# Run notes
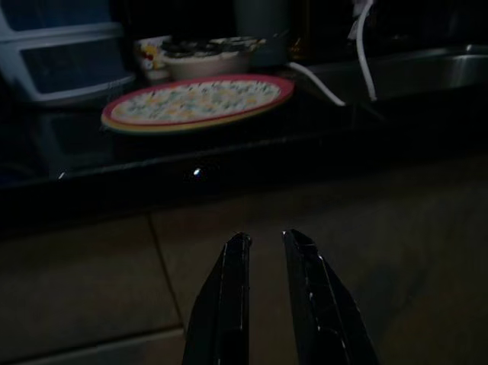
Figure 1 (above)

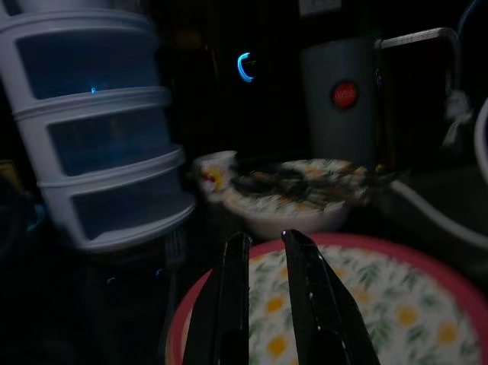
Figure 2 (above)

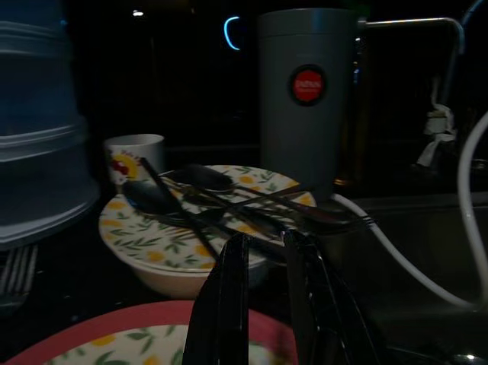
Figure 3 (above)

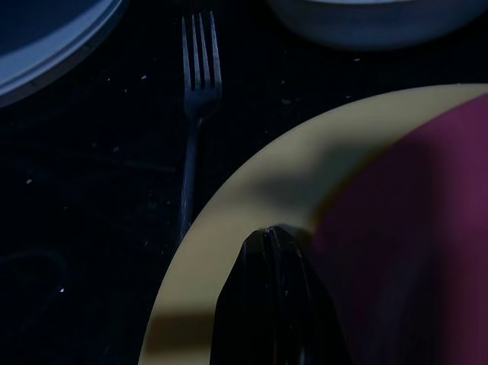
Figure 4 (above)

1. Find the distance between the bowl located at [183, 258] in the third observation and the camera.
I'd estimate 21.8 cm.
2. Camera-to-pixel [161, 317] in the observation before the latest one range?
About 20.1 cm.
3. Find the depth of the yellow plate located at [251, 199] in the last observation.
Its depth is about 11.9 cm.
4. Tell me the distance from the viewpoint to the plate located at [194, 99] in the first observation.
37.4 cm or so.
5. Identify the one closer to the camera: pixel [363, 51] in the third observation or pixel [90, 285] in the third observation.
Pretty sure it's pixel [90, 285] in the third observation.
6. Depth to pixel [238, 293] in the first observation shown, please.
7.7 cm from the camera.
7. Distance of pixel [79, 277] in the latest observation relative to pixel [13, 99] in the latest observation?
~14.9 cm
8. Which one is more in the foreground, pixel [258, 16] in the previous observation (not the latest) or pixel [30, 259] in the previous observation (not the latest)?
It looks like pixel [30, 259] in the previous observation (not the latest) is nearer.
